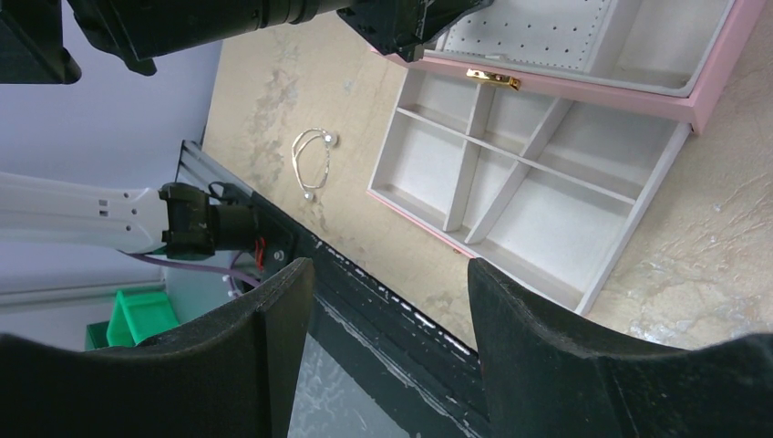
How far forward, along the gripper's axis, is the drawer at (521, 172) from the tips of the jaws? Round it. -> Looks like 14 centimetres.
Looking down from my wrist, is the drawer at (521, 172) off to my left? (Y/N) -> N
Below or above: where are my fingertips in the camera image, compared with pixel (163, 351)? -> In the camera image, the fingertips are above pixel (163, 351).
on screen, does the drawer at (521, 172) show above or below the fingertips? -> In the shot, the drawer at (521, 172) is above the fingertips.
